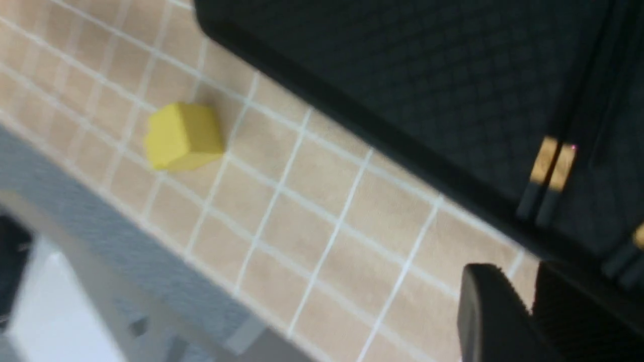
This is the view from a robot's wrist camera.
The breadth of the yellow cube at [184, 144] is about 50 mm.
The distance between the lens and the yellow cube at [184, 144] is 298 mm.
